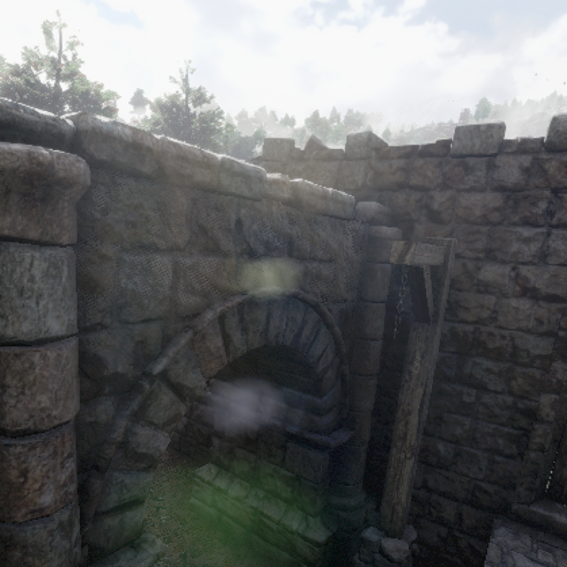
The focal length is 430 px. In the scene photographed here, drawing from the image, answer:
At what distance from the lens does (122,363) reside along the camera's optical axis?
2.89 meters

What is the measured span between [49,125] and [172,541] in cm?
590

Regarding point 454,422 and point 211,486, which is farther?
point 211,486

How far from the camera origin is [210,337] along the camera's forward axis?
3.54 m

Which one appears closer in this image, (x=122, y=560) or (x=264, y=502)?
(x=122, y=560)

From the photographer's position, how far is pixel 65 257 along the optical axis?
228 cm

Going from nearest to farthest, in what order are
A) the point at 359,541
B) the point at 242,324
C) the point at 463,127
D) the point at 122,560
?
the point at 122,560
the point at 242,324
the point at 463,127
the point at 359,541

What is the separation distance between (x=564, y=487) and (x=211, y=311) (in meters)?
5.28

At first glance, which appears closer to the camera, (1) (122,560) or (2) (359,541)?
(1) (122,560)

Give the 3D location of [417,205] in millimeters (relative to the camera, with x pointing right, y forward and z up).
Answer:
(1765, 6032, 1007)

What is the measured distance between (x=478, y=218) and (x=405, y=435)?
9.26 feet

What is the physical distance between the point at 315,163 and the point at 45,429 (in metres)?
5.58

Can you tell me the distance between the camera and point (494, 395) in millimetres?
5638

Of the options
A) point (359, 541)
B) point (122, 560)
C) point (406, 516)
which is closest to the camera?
point (122, 560)

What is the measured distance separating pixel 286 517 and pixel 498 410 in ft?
10.5

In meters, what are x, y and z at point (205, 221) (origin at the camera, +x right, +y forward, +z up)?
(-0.61, 3.36, 0.46)

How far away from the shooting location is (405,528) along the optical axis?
519 cm

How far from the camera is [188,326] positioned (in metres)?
3.32

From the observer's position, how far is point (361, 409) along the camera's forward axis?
5.87 meters

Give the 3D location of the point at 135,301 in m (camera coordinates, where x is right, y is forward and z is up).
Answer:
(-1.02, 2.93, -0.13)

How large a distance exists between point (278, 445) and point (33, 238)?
480cm

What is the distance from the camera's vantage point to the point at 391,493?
16.6ft

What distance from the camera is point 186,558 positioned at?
5.70 meters
